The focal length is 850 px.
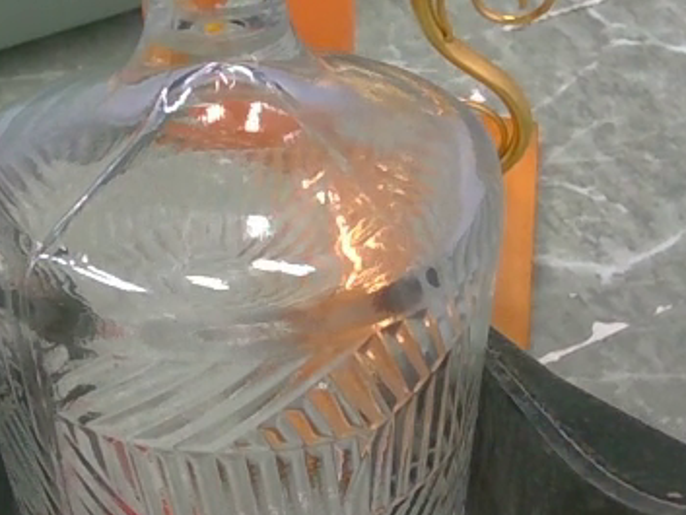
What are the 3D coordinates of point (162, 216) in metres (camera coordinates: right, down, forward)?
(-0.018, -0.004, 0.085)

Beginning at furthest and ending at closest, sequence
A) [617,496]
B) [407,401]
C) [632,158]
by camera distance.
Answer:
[632,158], [407,401], [617,496]

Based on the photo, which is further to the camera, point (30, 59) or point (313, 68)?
point (30, 59)

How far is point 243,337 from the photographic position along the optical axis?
0.269ft

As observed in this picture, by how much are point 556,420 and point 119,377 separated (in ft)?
0.160

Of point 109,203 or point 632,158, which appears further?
point 632,158

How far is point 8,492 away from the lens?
119 mm

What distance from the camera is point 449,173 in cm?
9.7

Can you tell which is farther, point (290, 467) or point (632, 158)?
point (632, 158)

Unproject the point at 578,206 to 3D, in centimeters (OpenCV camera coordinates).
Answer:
(14.5, -3.2, 53.5)

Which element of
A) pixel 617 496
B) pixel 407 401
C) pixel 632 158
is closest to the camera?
pixel 617 496

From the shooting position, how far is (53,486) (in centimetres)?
9.8

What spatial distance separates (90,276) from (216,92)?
2.5 centimetres

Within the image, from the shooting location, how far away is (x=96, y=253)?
0.083 m

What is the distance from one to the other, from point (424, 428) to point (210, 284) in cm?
3.4

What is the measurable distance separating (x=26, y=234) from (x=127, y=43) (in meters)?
0.541

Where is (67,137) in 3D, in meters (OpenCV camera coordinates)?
(-0.031, -0.013, 0.090)

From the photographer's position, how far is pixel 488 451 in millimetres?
120

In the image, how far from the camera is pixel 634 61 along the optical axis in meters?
0.592

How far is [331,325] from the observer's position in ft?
0.277

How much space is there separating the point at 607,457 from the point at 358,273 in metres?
0.030

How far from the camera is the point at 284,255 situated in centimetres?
8.4
